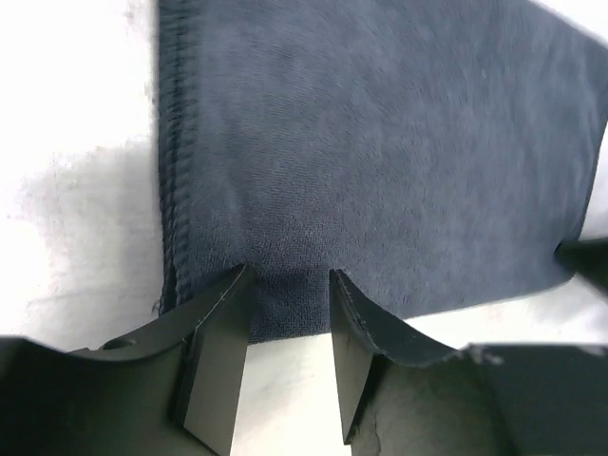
Question: How far is the slate towel at (380,142) from where the picture was taken? I need it in centimetres. Round it.
Answer: 17

Question: Figure out whether pixel (143,350) or pixel (193,292) is nearer the camera.
Answer: pixel (143,350)

Question: what is distance of pixel (46,190) to the camera
I need it in centimetres. Round it.
Answer: 11

